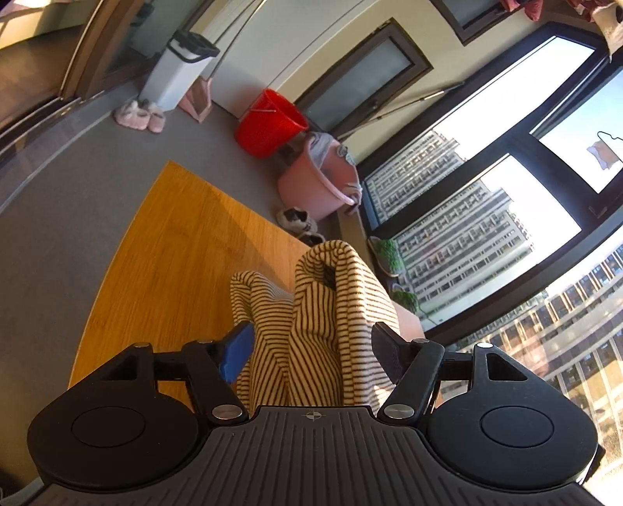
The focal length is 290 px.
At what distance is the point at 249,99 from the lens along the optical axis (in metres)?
1.59

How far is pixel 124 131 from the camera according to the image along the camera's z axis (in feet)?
2.91

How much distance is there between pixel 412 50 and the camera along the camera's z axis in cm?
139.3

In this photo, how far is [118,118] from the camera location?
2.829 feet

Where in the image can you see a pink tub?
(321, 175)

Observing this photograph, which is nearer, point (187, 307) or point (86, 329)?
point (86, 329)

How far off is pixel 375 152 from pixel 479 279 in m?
1.24

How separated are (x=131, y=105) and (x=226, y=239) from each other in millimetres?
1062

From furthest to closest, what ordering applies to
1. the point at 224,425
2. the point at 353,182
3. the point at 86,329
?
the point at 353,182 → the point at 86,329 → the point at 224,425

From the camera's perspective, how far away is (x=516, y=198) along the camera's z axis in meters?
1.03

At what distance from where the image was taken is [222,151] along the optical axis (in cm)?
134.6

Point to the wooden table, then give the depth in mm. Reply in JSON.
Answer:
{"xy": [175, 249], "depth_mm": 216}

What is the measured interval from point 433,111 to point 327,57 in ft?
2.58

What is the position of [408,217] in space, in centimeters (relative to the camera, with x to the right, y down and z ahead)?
(50.4, -21.7, 145.0)

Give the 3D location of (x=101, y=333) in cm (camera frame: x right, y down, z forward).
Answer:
(-12.6, 4.5, 13.8)

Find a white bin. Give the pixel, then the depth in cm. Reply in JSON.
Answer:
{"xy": [175, 74], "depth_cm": 95.6}

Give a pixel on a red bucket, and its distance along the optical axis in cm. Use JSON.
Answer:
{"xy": [271, 123], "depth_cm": 139.7}

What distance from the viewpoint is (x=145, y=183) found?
2.856 ft

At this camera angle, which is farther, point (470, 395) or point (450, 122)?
point (450, 122)

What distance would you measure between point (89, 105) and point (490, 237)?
5.631 ft

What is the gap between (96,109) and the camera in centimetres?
78.3
